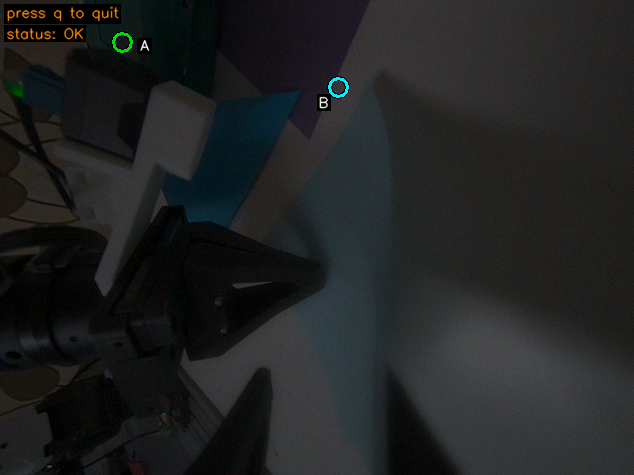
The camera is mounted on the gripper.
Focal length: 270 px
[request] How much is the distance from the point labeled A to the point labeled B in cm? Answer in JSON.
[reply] {"result_cm": 19}
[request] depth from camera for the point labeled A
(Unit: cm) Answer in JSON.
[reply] {"result_cm": 21}
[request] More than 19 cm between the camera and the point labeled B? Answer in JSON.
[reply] {"result": false}
